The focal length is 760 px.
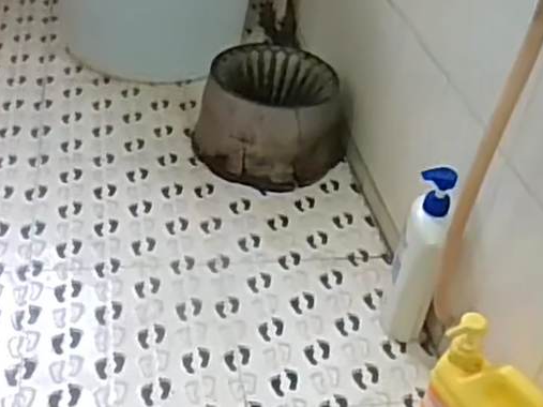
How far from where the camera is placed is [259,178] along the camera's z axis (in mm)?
1407

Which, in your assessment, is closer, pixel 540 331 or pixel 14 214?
pixel 540 331

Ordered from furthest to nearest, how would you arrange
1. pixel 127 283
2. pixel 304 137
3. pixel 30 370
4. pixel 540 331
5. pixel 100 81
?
pixel 100 81 > pixel 304 137 > pixel 127 283 > pixel 30 370 > pixel 540 331

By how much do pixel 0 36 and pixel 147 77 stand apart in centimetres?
35.2

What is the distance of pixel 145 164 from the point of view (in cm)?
142.9

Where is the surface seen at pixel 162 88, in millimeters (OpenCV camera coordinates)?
(-237, -250, 1654)

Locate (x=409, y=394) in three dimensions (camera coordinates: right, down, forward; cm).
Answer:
(19.3, 26.8, 107.6)

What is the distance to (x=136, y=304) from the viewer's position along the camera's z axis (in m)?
1.160

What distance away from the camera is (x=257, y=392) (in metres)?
1.056

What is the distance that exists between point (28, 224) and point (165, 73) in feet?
1.964

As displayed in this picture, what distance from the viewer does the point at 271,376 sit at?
3.534ft

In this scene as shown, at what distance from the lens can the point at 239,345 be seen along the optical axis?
1.118m

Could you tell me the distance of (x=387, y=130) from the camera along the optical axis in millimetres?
1337

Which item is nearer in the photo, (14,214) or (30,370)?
(30,370)

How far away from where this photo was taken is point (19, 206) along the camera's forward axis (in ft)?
4.254

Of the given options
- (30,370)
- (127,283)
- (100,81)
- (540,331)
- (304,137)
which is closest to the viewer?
(540,331)

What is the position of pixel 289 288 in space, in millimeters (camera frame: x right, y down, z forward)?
(29, 135, 1216)

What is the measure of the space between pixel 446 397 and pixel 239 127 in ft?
2.217

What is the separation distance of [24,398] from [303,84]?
769mm

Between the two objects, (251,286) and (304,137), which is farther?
(304,137)

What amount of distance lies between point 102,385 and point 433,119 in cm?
60.7

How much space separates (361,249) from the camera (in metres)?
1.321

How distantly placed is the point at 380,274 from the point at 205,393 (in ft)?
1.239
